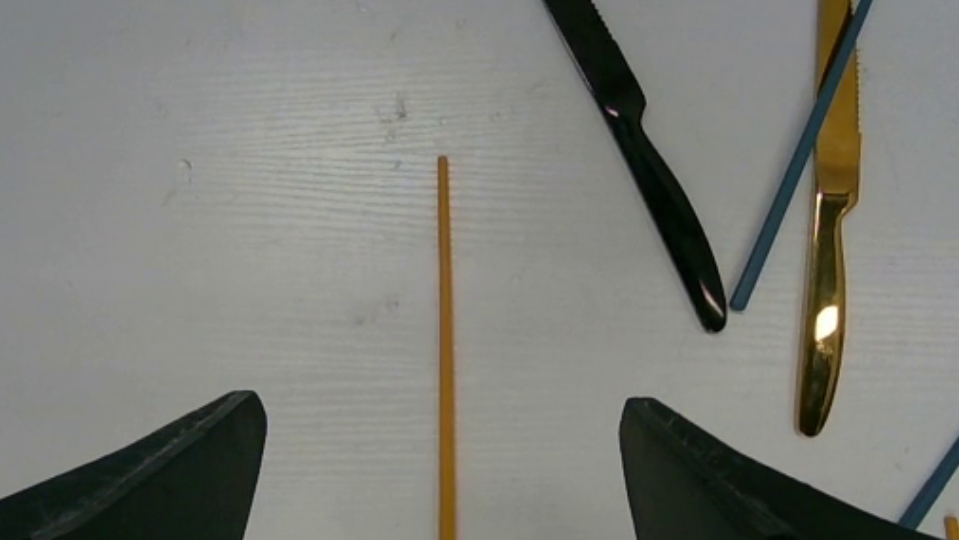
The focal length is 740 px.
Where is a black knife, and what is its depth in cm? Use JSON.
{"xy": [616, 91], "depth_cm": 31.6}
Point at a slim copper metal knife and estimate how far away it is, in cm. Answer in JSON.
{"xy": [840, 143], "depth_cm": 31.6}
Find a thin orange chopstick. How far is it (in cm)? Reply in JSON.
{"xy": [448, 537], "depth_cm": 31.8}
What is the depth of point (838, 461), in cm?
31.6
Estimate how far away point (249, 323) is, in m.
0.32
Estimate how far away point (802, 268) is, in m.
0.32
